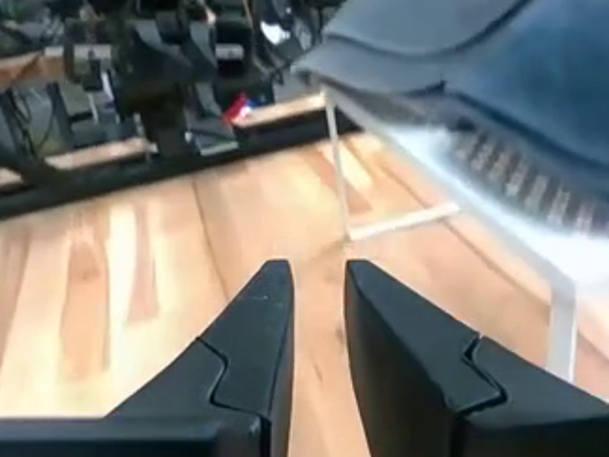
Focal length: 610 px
how far away is point <6, 32> from the camera in this shot
(a) 241 millimeters (b) 920 millimeters (c) 471 millimeters (d) 1798 millimeters
d
Estimate depth: point <128, 36>.
(a) 552 millimeters (b) 289 millimeters
a
Work out how far point <401, 60> is from the camera's viewpoint.
(a) 377 millimeters (b) 2182 millimeters (c) 676 millimeters (d) 1215 millimeters
a
